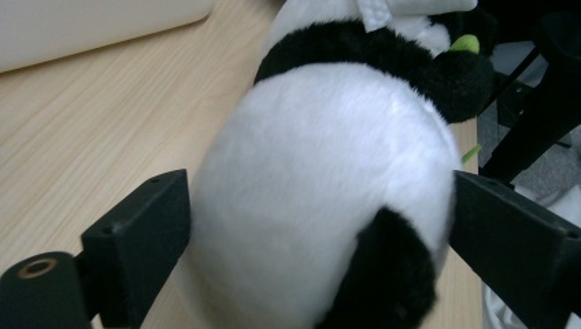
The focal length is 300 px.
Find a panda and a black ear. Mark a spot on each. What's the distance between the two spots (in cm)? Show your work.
Panda: at (324, 181), depth ≈ 9.7 cm
Black ear: at (385, 295), depth ≈ 8.8 cm
Offset in the image plane ≈ 3.8 cm
Depth offset = 9.7 − 8.8 = 0.9 cm
Distance = √(offset in the image plane² + depth offset²) = √(3.8² + 0.9²) = 3.9 cm
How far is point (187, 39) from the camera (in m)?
0.303
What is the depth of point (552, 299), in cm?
6.5
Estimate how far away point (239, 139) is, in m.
0.094
